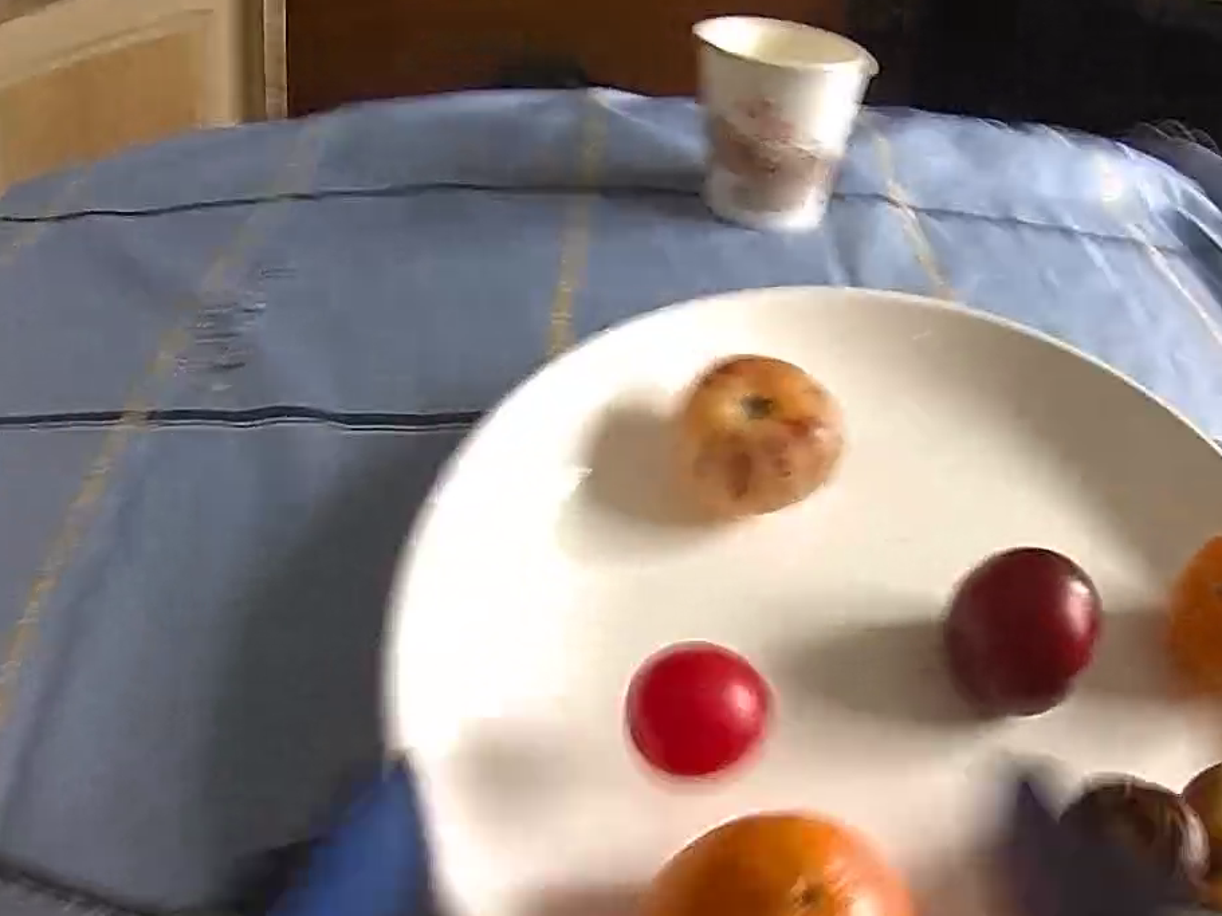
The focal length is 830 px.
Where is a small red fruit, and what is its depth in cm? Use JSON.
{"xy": [698, 710], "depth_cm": 14.2}
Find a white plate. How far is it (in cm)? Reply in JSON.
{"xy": [986, 365], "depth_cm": 26.1}
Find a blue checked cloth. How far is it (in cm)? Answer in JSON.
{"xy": [181, 499], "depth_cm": 22.3}
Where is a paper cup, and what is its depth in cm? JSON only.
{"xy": [781, 124], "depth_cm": 30.8}
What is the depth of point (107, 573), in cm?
20.3
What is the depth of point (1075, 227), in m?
0.40
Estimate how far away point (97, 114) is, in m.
0.81
